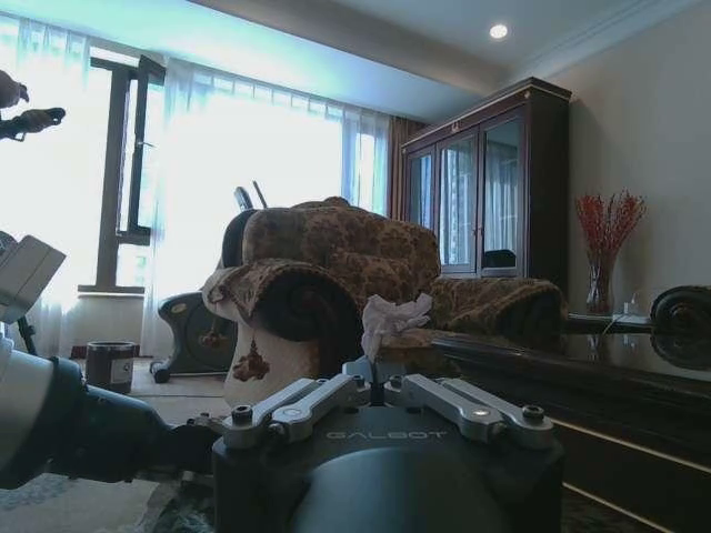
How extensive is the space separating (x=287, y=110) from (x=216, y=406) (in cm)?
275.4

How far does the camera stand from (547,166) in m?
2.934

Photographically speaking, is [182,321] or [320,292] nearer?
[320,292]

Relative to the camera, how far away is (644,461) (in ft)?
1.833

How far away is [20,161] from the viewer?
295.7cm

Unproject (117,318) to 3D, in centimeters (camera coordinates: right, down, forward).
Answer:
(-178.4, 36.8, 330.2)

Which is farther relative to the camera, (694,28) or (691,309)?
(694,28)

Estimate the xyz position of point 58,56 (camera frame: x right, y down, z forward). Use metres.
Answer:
(-2.068, -1.517, 3.042)

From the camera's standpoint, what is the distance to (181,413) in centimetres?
191.9

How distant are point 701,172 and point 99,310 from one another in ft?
13.083

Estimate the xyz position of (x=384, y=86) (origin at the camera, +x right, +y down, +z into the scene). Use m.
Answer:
(0.285, -1.526, 3.586)

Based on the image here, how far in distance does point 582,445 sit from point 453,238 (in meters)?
2.994

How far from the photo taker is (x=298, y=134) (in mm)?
3921

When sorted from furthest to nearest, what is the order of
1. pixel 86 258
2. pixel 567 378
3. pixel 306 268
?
pixel 86 258 → pixel 306 268 → pixel 567 378

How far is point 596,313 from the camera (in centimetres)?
259.1

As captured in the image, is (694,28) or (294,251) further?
(694,28)

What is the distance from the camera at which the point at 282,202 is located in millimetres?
3790

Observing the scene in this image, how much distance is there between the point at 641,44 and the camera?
2.659m

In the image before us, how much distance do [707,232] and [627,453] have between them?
2329 millimetres

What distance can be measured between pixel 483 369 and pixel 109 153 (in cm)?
337.6

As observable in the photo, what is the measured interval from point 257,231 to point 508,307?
1010mm

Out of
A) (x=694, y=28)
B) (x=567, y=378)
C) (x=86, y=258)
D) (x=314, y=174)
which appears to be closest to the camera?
(x=567, y=378)

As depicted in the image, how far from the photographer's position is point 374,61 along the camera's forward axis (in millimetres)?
3162
